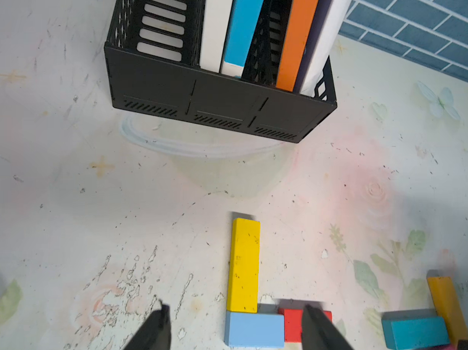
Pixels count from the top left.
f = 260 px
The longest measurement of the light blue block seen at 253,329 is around 0.062 meters.
